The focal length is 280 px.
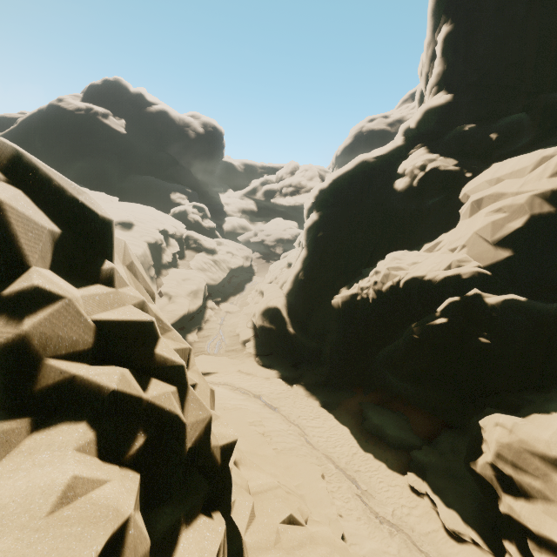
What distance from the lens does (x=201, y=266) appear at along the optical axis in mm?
40531

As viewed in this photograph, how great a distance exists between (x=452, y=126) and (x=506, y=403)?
21.4 m

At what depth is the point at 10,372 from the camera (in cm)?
177

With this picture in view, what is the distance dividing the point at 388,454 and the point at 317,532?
11774 mm

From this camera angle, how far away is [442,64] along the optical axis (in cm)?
2403

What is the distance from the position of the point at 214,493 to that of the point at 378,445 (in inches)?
674

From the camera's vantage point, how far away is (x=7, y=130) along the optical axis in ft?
172

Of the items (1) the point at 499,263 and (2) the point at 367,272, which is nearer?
(1) the point at 499,263

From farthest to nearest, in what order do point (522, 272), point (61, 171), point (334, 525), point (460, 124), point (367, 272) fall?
point (61, 171), point (460, 124), point (367, 272), point (522, 272), point (334, 525)

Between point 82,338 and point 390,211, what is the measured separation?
965 inches

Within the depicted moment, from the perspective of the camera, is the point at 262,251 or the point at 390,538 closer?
the point at 390,538

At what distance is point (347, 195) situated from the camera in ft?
84.6

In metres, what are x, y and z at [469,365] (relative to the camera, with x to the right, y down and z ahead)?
(9.28, 4.25, 13.52)

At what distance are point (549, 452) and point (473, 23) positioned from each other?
29.1m

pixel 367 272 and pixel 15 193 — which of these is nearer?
pixel 15 193

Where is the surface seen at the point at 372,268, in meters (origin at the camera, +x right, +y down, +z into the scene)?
(7.02, -0.74, 20.70)

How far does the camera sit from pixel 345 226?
80.9 feet

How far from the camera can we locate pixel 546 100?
20062 mm

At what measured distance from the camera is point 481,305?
13336 millimetres

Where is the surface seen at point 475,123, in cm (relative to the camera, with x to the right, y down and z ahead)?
(1522, -1199, 2150)

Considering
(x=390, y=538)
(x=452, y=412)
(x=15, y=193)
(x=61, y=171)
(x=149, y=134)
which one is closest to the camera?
(x=15, y=193)

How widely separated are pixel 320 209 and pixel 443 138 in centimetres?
1101

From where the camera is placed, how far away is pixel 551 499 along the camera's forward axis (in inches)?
353
